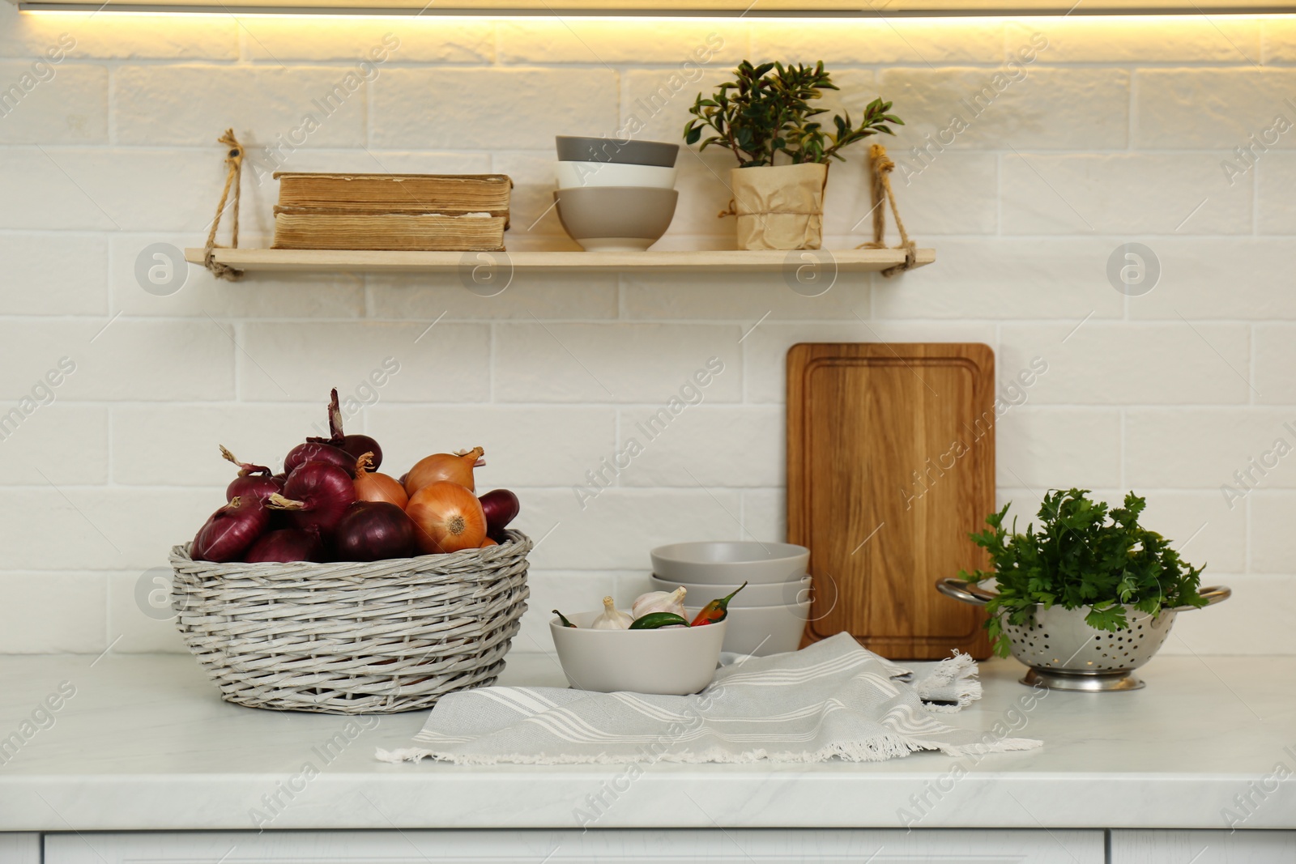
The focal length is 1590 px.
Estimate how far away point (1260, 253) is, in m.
1.882
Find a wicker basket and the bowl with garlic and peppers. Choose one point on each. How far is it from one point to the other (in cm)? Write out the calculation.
Wicker basket: at (353, 627), depth ≈ 149.9 cm
Bowl with garlic and peppers: at (643, 645), depth ≈ 152.7 cm
Offset in the image plane ≈ 27.4 cm
Depth offset = 152.7 - 149.9 = 2.8 cm
Distance = √(offset in the image plane² + depth offset²) = √(27.4² + 2.8²) = 27.5 cm
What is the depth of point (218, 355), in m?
1.870
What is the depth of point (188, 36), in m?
1.862
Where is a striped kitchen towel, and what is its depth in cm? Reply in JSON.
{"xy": [718, 717], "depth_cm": 152.1}
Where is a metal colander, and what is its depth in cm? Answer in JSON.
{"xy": [1081, 641], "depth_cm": 164.0}
